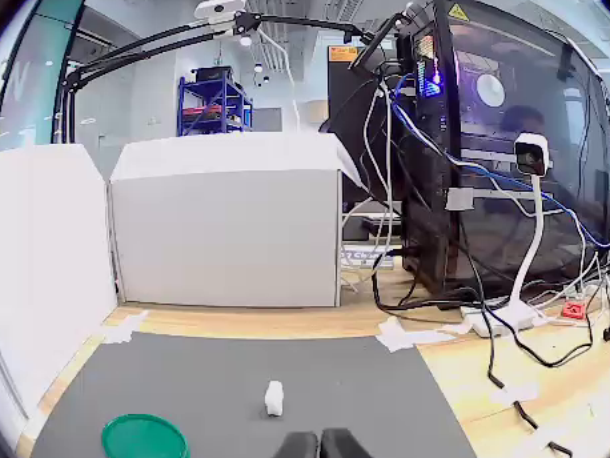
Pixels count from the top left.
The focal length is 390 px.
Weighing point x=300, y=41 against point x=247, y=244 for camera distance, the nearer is point x=247, y=244.
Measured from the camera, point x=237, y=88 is 492cm away.
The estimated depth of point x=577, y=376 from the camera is 25cm.
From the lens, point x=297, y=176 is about 49cm away.
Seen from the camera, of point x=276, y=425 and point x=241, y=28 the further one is point x=241, y=28.
